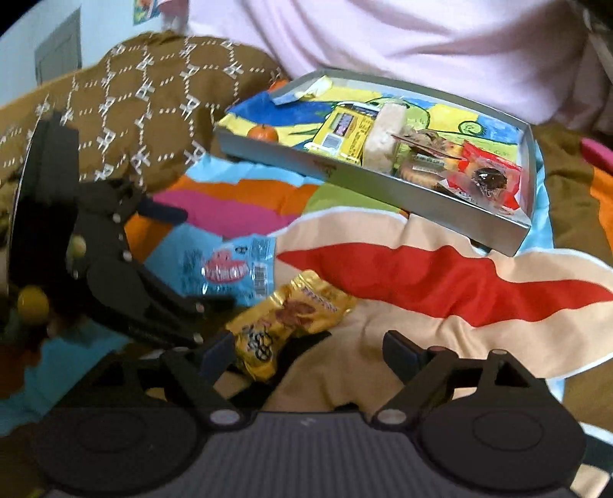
depth to the brown patterned pillow located at x=145, y=107 ... 32.3 centimeters
foreground pick, the blue packet located at x=230, y=270 vs the point at x=293, y=345 ... The point at x=293, y=345
the point at x=546, y=250 distance to camera ... 17.4 centimeters
the point at x=374, y=58 or the point at x=340, y=249 farther away ... The point at x=374, y=58
the gold packet located at x=287, y=318 camera depth ... 20.6 centimeters
